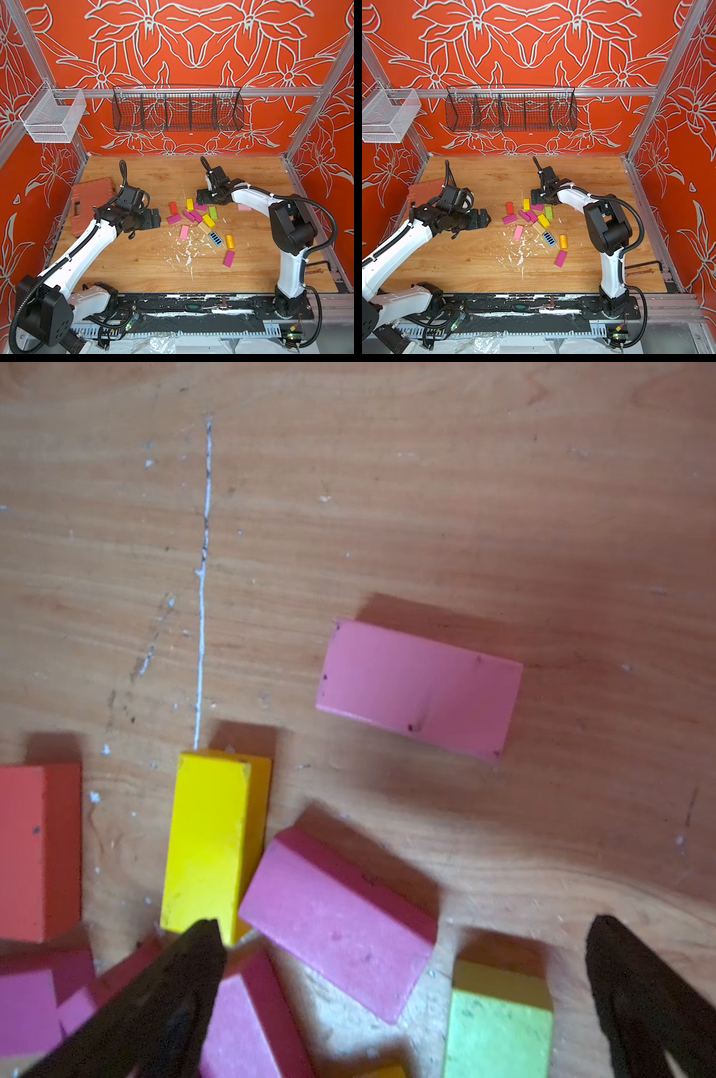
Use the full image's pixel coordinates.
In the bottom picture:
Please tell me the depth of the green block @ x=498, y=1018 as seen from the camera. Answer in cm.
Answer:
That's 11.5 centimeters.
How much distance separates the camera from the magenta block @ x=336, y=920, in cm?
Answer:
12.9 centimeters, roughly.
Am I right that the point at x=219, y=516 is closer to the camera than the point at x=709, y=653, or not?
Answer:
No
